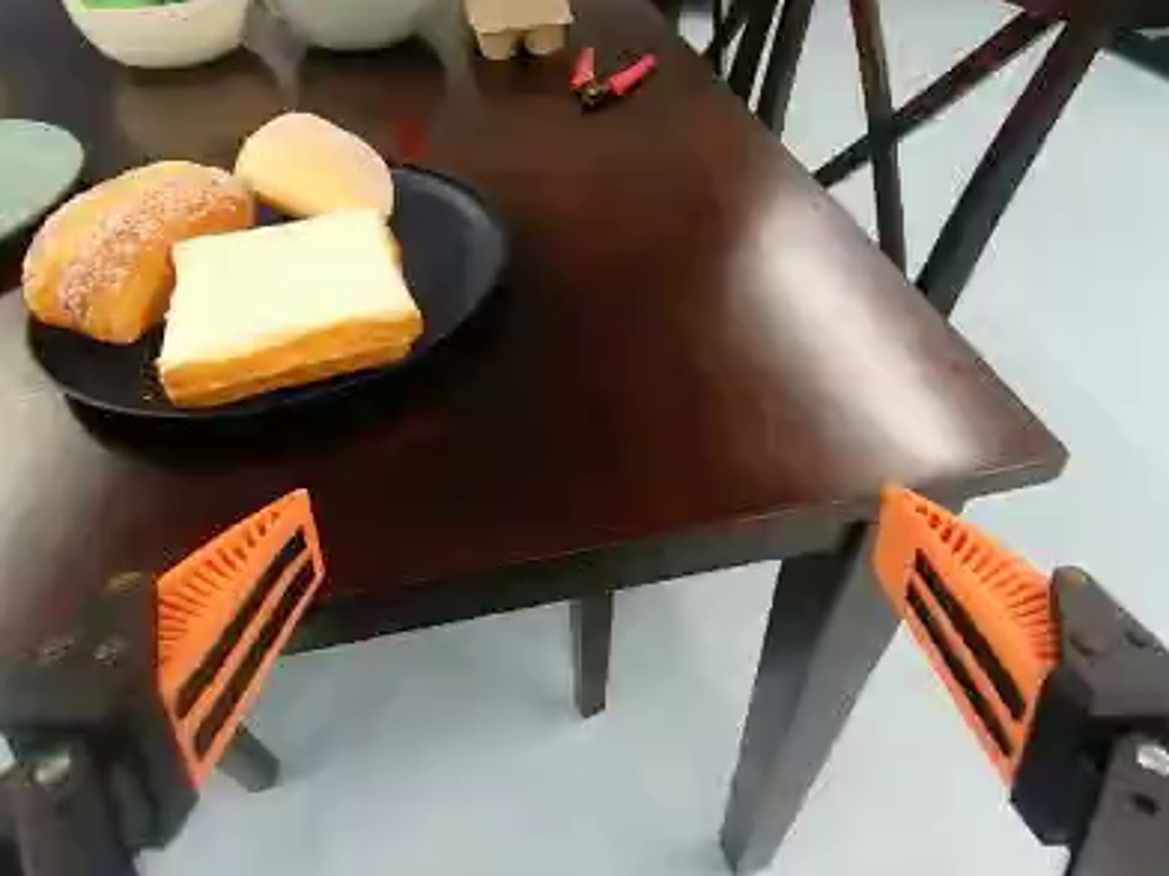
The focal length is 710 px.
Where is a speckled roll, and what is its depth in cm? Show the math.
Position in the image: (126, 251)
Edges: (49, 326), (204, 165)
Size in the image = sqrt((204 - 49)^2 + (326 - 165)^2) = 223 px
Real size ≈ 12.0 cm
Distance from the camera = focal length * real size / size in the image = 710 * 12.0 / 223 = 38.2 cm
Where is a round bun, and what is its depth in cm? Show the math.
Position in the image: (317, 162)
Edges: (237, 160), (388, 169)
Size in the image = sqrt((388 - 237)^2 + (169 - 160)^2) = 151 px
Real size ≈ 9.3 cm
Distance from the camera = focal length * real size / size in the image = 710 * 9.3 / 151 = 43.7 cm
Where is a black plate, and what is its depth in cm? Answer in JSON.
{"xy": [457, 257], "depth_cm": 43.2}
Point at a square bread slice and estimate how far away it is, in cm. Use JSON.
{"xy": [293, 299], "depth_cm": 33.5}
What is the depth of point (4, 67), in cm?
70.7
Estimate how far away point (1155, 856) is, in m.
0.09
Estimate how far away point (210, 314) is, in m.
0.33
